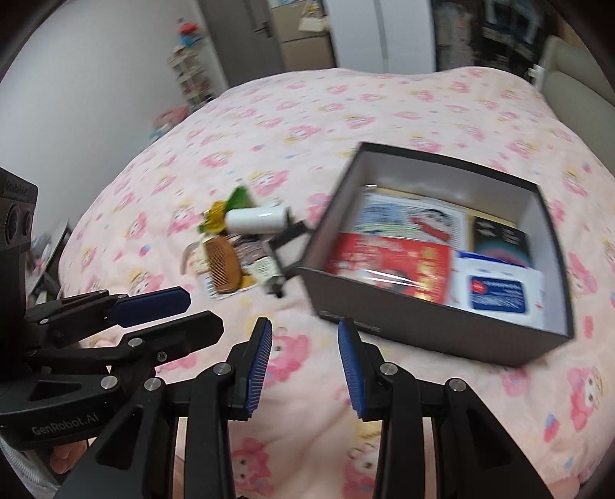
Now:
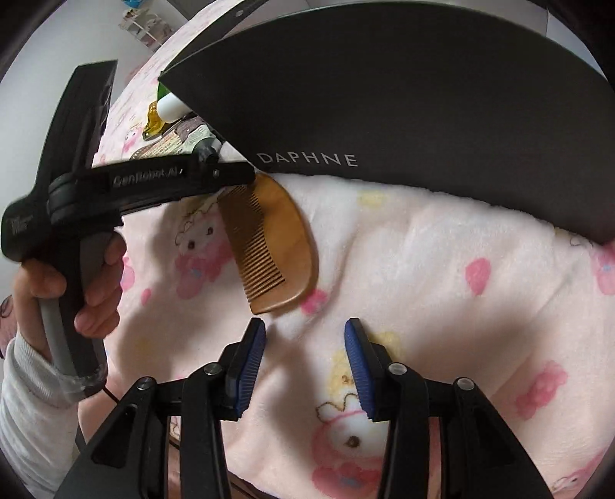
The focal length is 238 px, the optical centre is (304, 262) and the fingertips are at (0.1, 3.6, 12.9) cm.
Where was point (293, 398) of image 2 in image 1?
[329, 450]
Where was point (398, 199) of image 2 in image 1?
[397, 350]
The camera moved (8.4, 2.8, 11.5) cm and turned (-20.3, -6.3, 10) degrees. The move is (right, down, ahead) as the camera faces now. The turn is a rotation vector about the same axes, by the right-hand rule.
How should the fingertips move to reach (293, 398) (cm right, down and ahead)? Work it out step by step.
Same point in image 1: (329, 450)
Lens distortion: too large to triangulate
Depth ~ 11.2 cm
Right of the camera ~ -0.6 cm
Down from the camera ~ 7.3 cm
From the fingertips = (right, down, depth) - fingertips = (-0.6, 7.3, 11.2) - (0.1, 3.6, 12.9) = (-0.7, 3.7, -1.7) cm
Between the fingers? no
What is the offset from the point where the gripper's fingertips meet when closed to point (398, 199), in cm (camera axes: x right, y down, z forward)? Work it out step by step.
Same point in image 1: (397, 350)
Lens distortion: too large to triangulate
Depth ~ 12.6 cm
Right of the camera ~ 5.4 cm
Down from the camera ~ -3.7 cm
From the fingertips = (right, down, depth) - fingertips = (5.4, -3.7, 12.6) - (0.1, 3.6, 12.9) = (5.3, -7.3, -0.3) cm
Between the fingers? no
